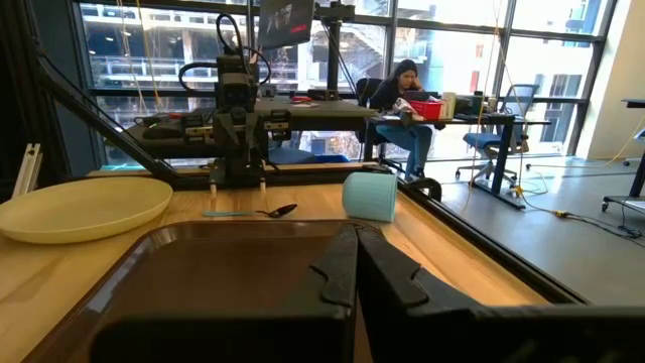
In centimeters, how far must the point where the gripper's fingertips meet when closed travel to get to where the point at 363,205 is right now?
47.1

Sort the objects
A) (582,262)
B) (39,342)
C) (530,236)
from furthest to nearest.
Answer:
(530,236)
(582,262)
(39,342)

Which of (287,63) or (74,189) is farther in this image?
(287,63)

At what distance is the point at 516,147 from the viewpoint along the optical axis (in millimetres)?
3387

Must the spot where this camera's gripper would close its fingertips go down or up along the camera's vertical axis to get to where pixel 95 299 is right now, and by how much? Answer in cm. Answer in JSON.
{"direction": "down", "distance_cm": 10.6}

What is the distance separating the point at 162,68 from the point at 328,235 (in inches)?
142.68

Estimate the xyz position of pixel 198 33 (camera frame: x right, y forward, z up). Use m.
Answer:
(-1.369, 3.425, 1.568)

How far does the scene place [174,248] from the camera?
1.557ft

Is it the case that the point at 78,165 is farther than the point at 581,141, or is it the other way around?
the point at 581,141

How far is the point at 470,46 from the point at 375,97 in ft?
5.635

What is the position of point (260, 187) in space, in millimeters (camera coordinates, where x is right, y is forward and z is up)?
(-151, 733, -9)

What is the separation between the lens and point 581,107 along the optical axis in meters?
4.472

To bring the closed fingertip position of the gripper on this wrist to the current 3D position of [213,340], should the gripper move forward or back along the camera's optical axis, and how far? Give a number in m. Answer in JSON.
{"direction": "back", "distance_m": 0.073}

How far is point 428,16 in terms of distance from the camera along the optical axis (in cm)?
376.4

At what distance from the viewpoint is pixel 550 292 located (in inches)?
15.68

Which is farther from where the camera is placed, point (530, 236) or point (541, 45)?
point (541, 45)

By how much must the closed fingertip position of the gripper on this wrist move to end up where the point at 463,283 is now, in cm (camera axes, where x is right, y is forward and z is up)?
(16.4, 31.3, -11.2)

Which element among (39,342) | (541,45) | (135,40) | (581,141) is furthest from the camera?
(581,141)

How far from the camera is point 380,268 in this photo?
7.5cm

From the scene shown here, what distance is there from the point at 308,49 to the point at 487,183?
237.7 cm

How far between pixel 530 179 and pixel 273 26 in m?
3.654

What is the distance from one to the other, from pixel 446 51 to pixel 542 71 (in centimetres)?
141.9

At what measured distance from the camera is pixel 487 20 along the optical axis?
3902 millimetres

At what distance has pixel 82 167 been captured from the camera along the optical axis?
2.631 metres

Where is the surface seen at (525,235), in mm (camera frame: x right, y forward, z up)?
(1485, 2451, -395)

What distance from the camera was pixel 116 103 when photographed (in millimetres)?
3377

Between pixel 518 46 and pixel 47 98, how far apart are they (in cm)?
480.6
